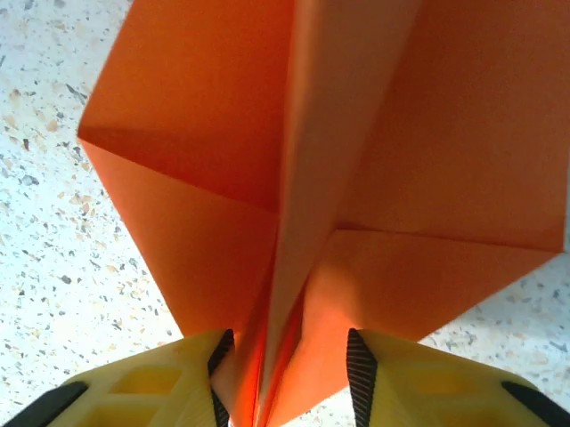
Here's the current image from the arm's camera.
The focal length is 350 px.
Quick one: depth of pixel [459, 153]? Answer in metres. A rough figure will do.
0.08 metres
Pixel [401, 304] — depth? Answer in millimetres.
92 millimetres
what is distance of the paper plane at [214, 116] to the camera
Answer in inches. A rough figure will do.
3 inches
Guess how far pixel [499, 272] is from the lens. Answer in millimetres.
86 millimetres
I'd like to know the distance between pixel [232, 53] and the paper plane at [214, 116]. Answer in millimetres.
12 millimetres
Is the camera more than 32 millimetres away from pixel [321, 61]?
yes
